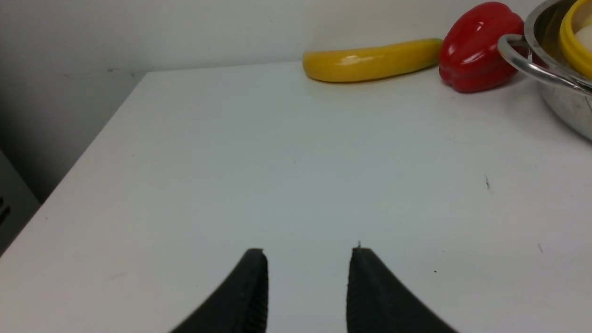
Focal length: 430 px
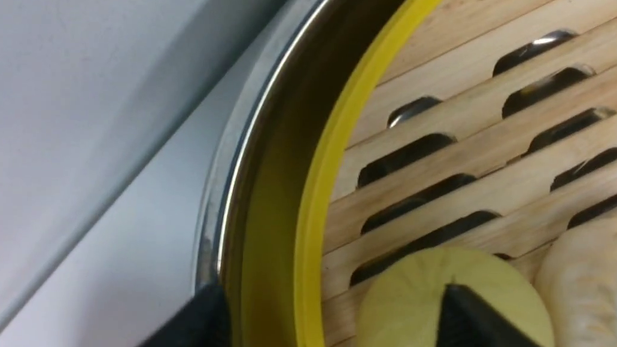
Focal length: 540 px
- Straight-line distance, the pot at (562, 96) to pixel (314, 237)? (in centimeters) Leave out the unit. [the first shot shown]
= 24.1
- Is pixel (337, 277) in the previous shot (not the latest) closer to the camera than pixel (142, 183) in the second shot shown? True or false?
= False
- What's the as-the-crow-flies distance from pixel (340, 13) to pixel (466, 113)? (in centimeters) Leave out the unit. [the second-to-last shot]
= 19.3
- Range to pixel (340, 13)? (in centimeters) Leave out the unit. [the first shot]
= 50.9
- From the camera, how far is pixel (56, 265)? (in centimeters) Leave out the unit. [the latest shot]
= 21.3
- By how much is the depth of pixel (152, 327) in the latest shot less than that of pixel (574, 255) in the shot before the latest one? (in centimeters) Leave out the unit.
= 6.9
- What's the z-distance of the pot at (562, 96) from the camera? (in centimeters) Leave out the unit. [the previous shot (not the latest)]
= 35.8
